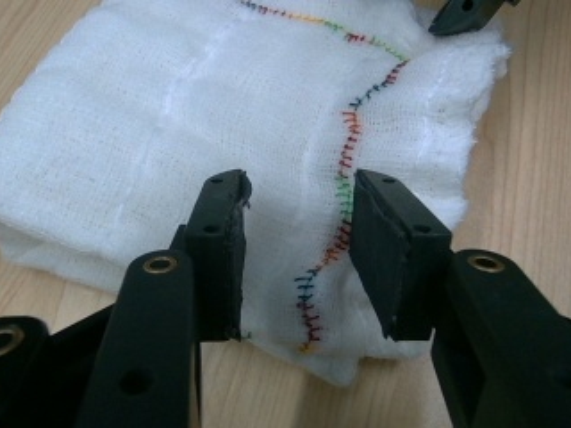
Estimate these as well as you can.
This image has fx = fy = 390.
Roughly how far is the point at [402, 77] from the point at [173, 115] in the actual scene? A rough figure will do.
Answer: Approx. 6 centimetres
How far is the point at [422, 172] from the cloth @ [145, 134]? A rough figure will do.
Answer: Approx. 7 centimetres
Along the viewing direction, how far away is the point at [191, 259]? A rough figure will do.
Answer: Approx. 7 centimetres
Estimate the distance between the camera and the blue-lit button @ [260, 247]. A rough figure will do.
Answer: I don't see a blue-lit button.
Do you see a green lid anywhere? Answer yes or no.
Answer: No
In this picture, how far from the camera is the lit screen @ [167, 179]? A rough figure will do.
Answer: I'd need a view that shows the lit screen, and this one doesn't.
